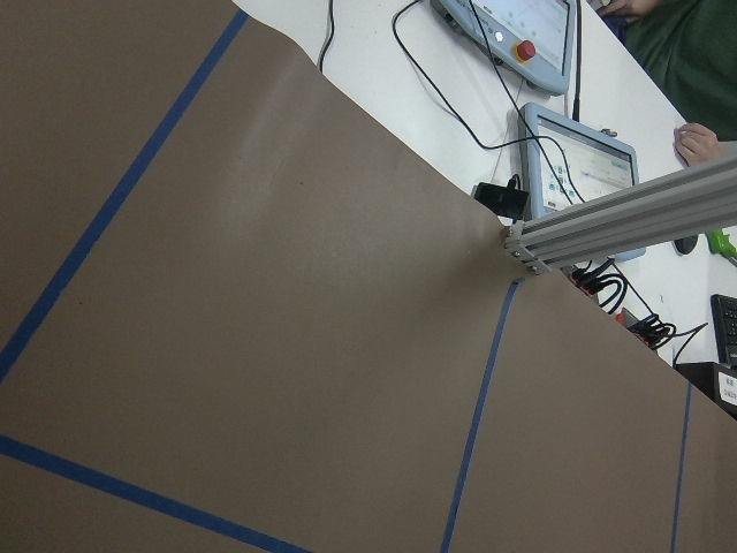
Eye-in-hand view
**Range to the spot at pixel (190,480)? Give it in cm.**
It's 39 cm away.

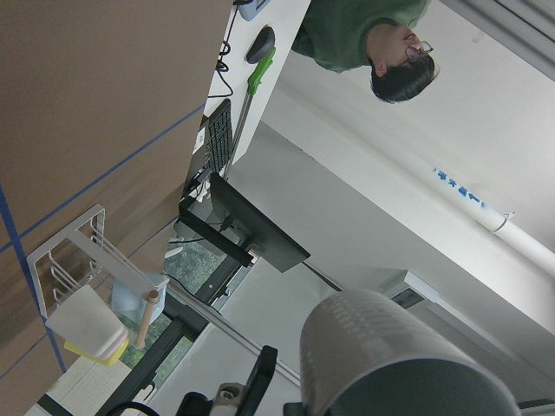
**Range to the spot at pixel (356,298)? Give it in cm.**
It's 21 cm away.

